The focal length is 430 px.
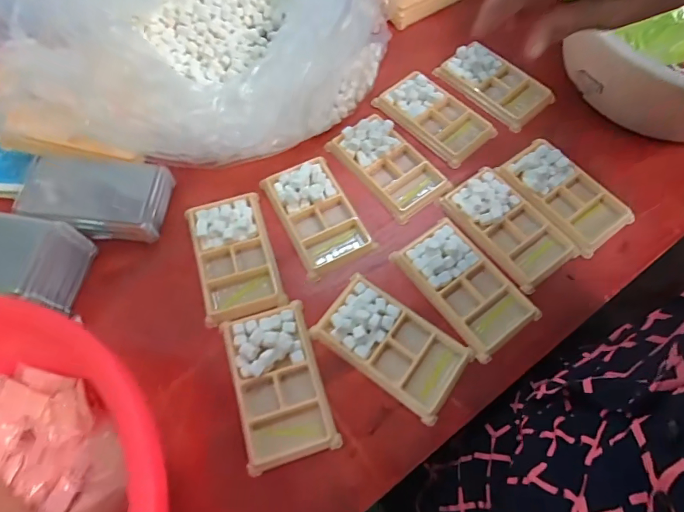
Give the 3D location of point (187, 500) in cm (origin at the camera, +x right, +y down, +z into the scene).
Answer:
(-12.5, 19.8, 35.0)

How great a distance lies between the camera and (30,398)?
36.6 cm

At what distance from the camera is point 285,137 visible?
0.490 meters

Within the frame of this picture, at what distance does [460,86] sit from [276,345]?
15.85 inches

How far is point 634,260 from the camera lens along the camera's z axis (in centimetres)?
46.0

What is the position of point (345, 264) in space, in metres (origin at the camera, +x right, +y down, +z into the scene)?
(0.003, 0.009, 0.451)

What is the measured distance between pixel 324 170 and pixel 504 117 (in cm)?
23.5

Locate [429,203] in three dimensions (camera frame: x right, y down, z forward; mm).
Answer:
(98, -58, 481)

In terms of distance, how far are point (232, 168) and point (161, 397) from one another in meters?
0.255

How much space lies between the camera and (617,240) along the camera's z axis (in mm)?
463

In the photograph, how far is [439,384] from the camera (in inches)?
15.50

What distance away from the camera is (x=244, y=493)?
359mm

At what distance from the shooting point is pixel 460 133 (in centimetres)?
52.0

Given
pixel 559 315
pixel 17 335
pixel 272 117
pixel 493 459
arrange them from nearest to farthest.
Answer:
pixel 17 335 < pixel 493 459 < pixel 559 315 < pixel 272 117

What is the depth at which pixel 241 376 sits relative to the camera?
0.390 meters

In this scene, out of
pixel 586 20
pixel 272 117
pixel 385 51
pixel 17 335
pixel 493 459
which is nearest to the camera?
pixel 586 20

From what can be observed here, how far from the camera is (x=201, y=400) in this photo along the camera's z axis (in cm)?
38.9

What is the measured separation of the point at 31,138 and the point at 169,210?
0.155 meters

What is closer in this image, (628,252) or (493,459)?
(493,459)

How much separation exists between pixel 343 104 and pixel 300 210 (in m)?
0.160

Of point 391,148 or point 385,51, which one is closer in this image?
point 391,148

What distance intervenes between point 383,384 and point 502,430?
117 millimetres

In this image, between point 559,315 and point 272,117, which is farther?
point 272,117
